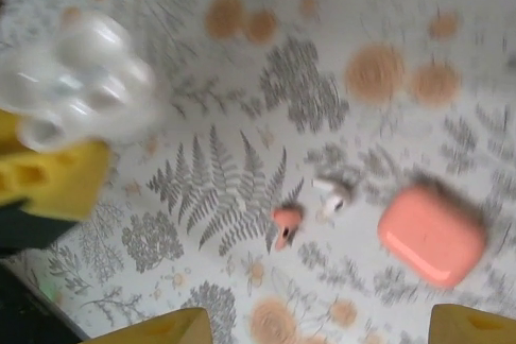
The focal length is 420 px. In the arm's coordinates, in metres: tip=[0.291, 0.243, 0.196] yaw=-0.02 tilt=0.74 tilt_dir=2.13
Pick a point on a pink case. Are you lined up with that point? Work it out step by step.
Pink case: pixel (431, 234)
Going straight down, the gripper lands at: (444, 267)
Gap right in the image ≈ -0.005 m
Gap up in the image ≈ 0.019 m
Image right, in the arm's axes = (cos(yaw), sin(yaw)) = (cos(-0.02), sin(-0.02)) = (1.000, -0.020)
Image up, in the arm's axes = (-sin(yaw), cos(yaw)) = (0.020, 1.000)
Move = gap right × image right + gap up × image up = -0.005 × (1.000, -0.020) + 0.019 × (0.020, 1.000) = (-0.005, 0.019) m
New position = tip + move = (0.291, 0.243) + (-0.005, 0.019) = (0.286, 0.262) m
Length of the move = √((-0.005)² + 0.019²) = 0.01965 m
Lined up (within 0.02 m)? 0.01965 < 0.02, so yes
